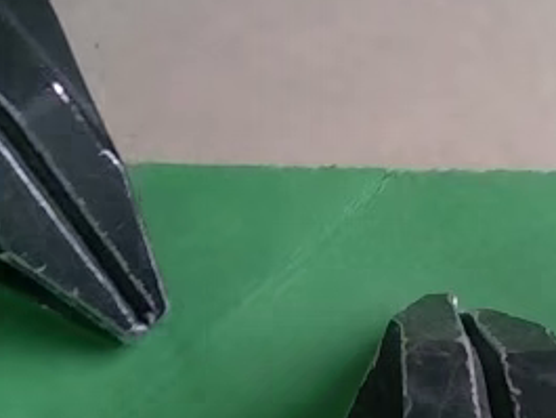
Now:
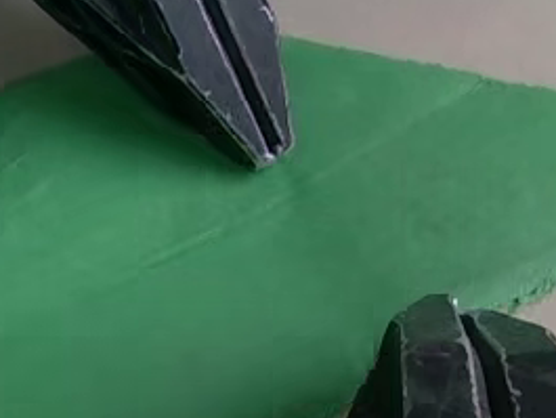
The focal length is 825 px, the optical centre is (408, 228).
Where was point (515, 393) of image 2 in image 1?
on the gripper
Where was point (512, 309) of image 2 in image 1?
out of view
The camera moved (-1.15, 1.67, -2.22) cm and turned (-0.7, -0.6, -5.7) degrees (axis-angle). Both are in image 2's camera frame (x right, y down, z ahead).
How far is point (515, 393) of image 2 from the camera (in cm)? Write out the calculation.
In image 1: it moves with the camera, so can't triangulate
Estimated depth ≈ 7.3 cm
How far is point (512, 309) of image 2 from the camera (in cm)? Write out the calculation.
In image 1: out of view, so can't triangulate
Estimated depth ≈ 11.6 cm
